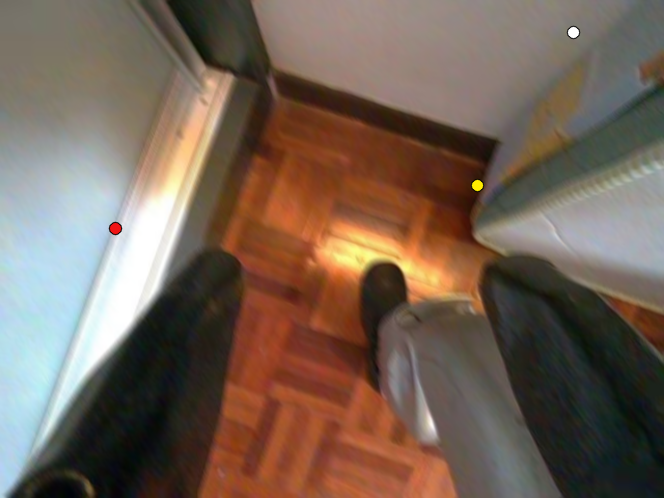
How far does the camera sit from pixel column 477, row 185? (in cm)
66.0
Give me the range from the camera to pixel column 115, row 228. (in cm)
51.7
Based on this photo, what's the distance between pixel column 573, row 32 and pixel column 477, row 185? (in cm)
32.7
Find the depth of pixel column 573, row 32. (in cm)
34.3
